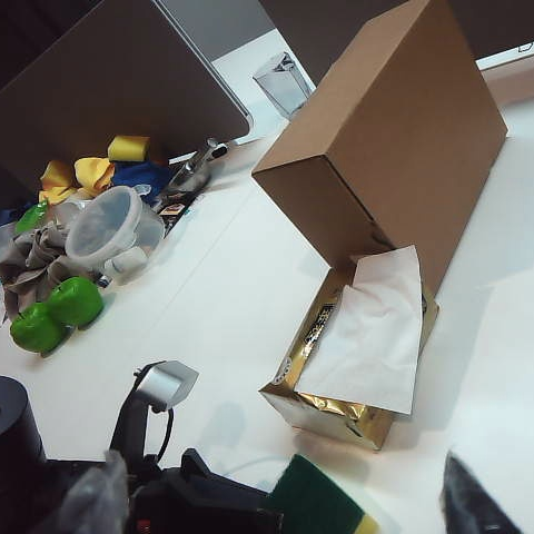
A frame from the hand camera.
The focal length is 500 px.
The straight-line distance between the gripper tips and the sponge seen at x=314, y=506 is 27.9 centimeters.
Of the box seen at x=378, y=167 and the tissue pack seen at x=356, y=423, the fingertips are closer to the tissue pack.
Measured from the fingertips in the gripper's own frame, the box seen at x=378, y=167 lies 3.7 centimeters right, 5.9 centimeters down and 31.5 centimeters forward.
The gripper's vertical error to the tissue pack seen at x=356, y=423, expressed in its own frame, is 19.6 centimeters down.
